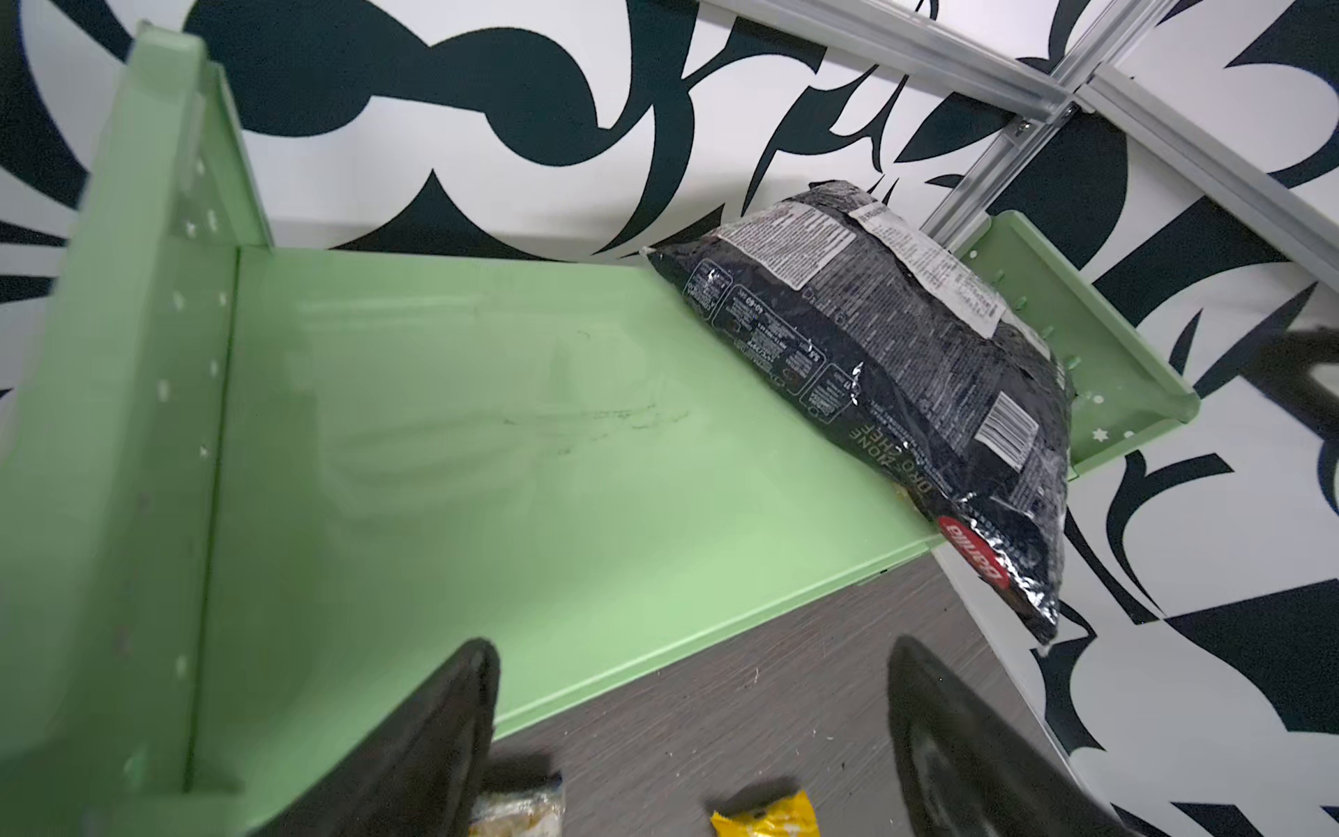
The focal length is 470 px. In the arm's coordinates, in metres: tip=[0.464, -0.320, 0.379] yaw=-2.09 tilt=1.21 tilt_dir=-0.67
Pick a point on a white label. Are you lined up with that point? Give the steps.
White label: pixel (946, 277)
Going straight down, the gripper lands at: (507, 788)
Offset right in the image ≈ 0.189 m
Offset up in the image ≈ 0.231 m
Image right, in the arm's axes = (cos(yaw), sin(yaw)) = (cos(-2.09), sin(-2.09)) = (-0.496, -0.868)
Image up, in the arm's axes = (-sin(yaw), cos(yaw)) = (0.868, -0.496)
Move = offset right × image right + offset up × image up = 0.189 × (-0.496, -0.868) + 0.231 × (0.868, -0.496) = (0.107, -0.279) m
Goal = tip + move = (0.464, -0.320) + (0.107, -0.279) = (0.571, -0.599) m
Length of the move = √(0.107² + (-0.279)²) = 0.299 m
Lined up (within 0.02 m)? 0.299 ≥ 0.02, so no
